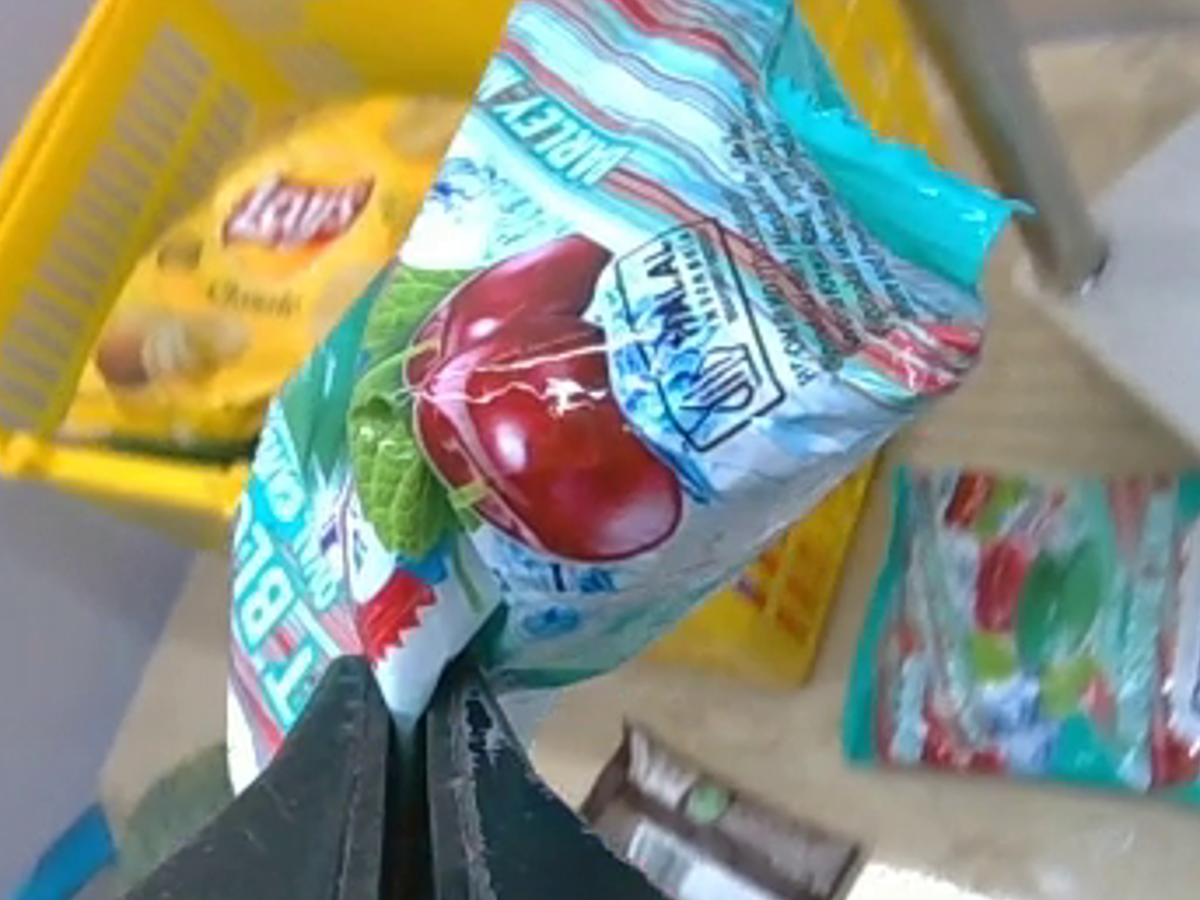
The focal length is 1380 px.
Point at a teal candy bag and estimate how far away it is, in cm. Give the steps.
Location: (1121, 632)
Edge pixels: (1091, 782), (1140, 477)
Size in pixels = √((1140 − 1091)² + (782 − 477)²) = 309 px
True size ≈ 11.8 cm
Depth = focal length × true size ÷ size in pixels = 1380 × 11.8 ÷ 309 = 52.7 cm
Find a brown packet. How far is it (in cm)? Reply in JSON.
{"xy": [757, 870], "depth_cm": 55.4}
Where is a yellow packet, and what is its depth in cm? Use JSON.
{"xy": [236, 292], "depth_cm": 68.5}
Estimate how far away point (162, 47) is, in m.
0.772
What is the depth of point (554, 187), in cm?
13.4
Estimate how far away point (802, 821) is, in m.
0.565
